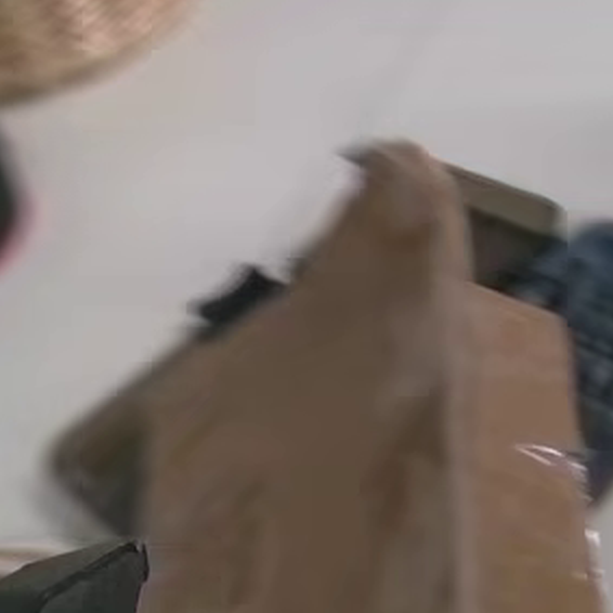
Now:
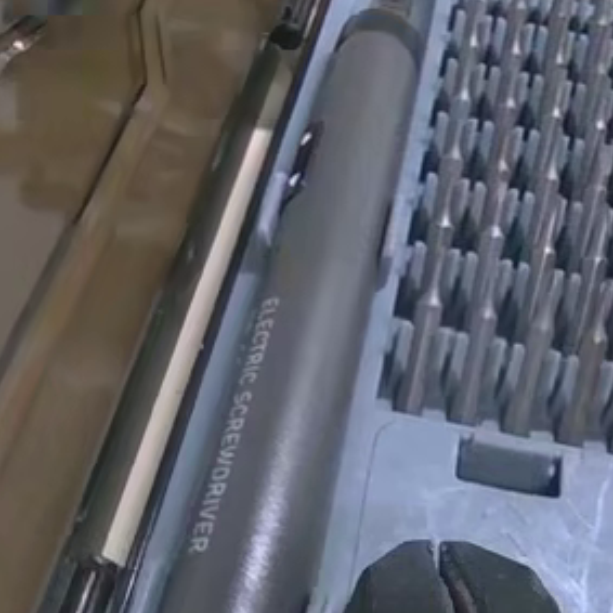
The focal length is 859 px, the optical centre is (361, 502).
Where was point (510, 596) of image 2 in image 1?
on the gripper
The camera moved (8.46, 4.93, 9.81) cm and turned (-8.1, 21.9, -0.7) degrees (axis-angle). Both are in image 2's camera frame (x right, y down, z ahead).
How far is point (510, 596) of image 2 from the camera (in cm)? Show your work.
Match in image 1: it moves with the camera, so can't triangulate
Depth by eye ≈ 8.3 cm
